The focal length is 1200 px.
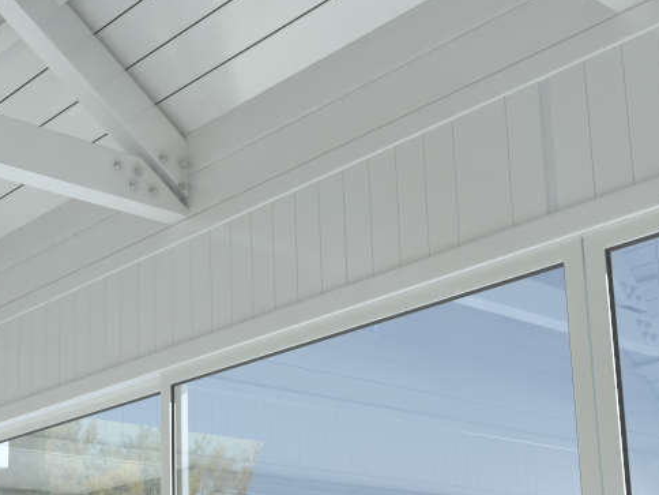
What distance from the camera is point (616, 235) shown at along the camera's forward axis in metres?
3.76

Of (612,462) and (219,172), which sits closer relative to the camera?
(612,462)

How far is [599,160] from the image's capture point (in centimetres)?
385

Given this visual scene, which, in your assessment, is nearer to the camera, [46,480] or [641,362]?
[641,362]

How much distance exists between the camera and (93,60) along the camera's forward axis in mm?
5251

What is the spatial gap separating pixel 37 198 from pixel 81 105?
2.66ft

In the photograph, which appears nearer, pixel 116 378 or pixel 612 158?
pixel 612 158

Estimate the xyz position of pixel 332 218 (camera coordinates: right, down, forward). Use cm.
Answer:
(1, -11, 469)

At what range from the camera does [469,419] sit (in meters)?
4.03

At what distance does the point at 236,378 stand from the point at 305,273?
1.88ft

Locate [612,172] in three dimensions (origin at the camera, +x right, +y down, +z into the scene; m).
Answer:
(0.87, -0.22, 3.81)

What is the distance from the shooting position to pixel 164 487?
5.15m

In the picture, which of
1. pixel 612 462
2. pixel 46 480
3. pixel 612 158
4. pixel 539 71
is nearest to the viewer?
pixel 612 462

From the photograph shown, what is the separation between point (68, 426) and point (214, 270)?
1.35m

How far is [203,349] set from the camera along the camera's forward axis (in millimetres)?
5105

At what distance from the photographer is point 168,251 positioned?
546cm

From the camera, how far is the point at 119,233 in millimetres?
5775

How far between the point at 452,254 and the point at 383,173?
20.1 inches

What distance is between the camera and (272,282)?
4875 millimetres

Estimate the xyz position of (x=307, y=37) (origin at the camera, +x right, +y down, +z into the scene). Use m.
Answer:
(-0.09, -0.82, 4.90)

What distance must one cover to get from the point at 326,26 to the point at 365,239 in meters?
0.88

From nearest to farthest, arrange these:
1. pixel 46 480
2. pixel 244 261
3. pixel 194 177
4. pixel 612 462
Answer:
pixel 612 462
pixel 244 261
pixel 194 177
pixel 46 480

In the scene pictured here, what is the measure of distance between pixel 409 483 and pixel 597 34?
5.23 ft
